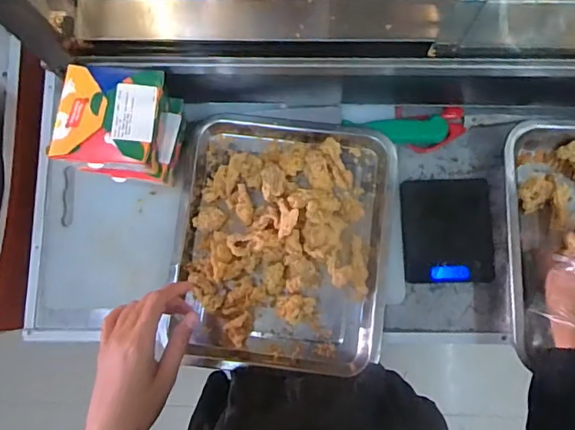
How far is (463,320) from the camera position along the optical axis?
0.593m

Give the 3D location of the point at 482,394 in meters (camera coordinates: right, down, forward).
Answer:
(0.499, 0.460, 1.276)

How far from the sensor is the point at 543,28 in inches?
25.08

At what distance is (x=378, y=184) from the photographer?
60.8cm

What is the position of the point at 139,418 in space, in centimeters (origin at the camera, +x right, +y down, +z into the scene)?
(-11.6, 16.0, 39.2)

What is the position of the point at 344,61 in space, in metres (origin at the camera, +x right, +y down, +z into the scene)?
(0.072, -0.195, 0.634)

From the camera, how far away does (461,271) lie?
590 mm

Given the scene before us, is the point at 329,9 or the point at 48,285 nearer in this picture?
the point at 48,285

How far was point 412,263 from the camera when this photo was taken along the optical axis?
1.971 ft

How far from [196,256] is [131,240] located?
0.294 ft

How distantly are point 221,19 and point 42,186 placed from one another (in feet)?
1.041

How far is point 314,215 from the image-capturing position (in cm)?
56.9

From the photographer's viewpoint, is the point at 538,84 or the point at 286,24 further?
the point at 286,24

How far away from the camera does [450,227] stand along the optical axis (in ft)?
1.971

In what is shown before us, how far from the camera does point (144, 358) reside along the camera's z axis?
0.394 metres

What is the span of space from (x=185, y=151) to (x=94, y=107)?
0.460 feet

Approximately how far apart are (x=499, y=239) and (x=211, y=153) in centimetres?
36.9

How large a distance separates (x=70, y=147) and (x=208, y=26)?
0.823ft

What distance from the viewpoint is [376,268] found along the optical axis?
592 millimetres

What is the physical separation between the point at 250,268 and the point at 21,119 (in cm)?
36.6

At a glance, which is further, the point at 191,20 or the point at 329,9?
the point at 329,9
